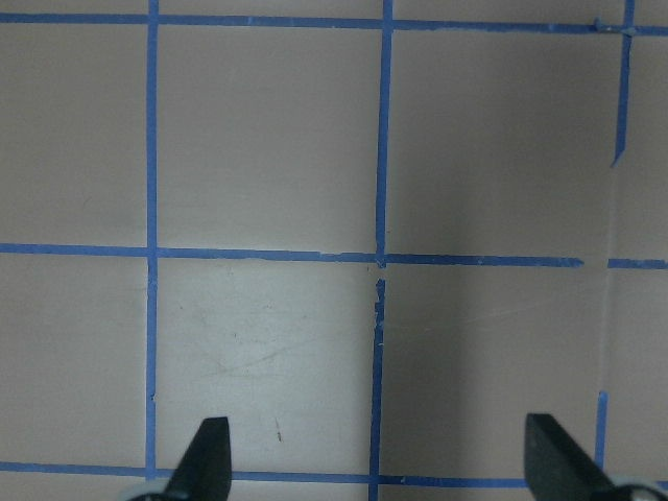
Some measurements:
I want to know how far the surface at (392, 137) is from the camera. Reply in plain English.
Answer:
49.8 centimetres or so.
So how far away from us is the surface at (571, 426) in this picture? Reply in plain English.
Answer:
About 51.4 centimetres from the camera.
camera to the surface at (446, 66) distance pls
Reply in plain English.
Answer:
49.3 centimetres from the camera.
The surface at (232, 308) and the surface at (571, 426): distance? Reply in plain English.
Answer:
About 38.1 centimetres apart.
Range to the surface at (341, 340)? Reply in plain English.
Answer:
Roughly 51.2 centimetres from the viewpoint.
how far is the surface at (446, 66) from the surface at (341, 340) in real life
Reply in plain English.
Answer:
Just about 30.3 centimetres.
